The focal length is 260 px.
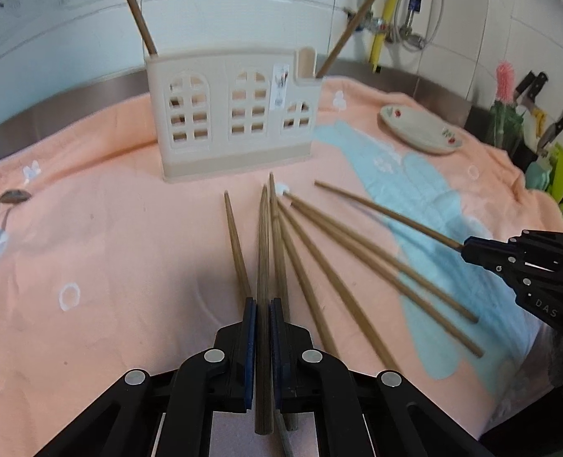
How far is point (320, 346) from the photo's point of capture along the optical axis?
0.521 ft

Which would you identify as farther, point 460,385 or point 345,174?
point 345,174

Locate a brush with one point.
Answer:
(506, 84)

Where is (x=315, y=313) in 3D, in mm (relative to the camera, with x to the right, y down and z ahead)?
(25, 61, 176)

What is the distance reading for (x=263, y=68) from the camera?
0.704 ft

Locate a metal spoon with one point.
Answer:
[11,196]

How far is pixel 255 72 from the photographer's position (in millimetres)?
214

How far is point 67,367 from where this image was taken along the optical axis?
11.3 cm

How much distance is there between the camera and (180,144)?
0.24 metres

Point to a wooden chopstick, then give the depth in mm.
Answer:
(263, 246), 208 mm

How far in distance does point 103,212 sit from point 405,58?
70.6 cm

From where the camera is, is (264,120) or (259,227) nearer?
(259,227)

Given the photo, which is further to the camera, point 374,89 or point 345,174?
point 374,89

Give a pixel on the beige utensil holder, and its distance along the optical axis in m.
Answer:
[234, 113], 0.240 m

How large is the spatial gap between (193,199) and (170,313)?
4.88 inches

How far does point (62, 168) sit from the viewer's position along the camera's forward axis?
249mm

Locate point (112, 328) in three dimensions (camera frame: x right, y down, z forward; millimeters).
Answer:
(-121, 71, 144)

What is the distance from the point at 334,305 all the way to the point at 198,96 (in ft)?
0.72

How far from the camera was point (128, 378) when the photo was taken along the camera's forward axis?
0.190 feet

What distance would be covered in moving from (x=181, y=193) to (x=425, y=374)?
27.9 cm

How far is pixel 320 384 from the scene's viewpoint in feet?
0.22
